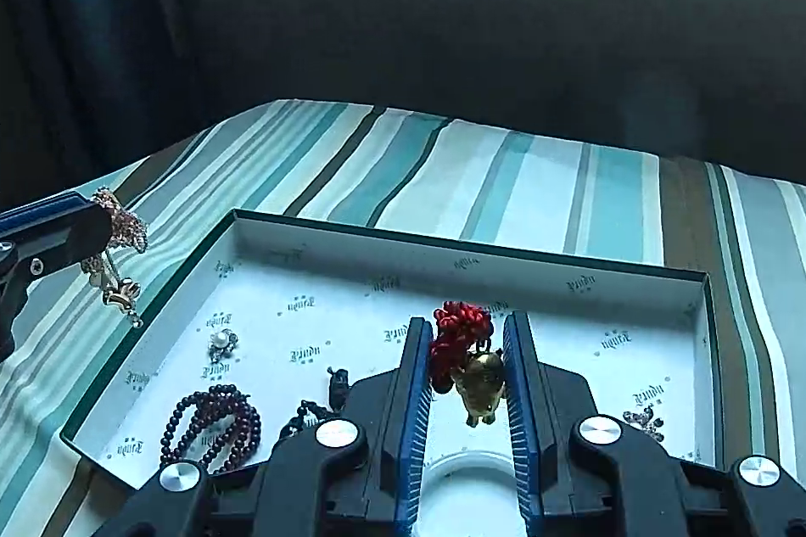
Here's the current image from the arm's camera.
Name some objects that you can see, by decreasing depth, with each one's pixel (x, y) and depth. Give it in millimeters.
silver earring: [222, 343]; 302 mm
black bead bracelet: [221, 402]; 255 mm

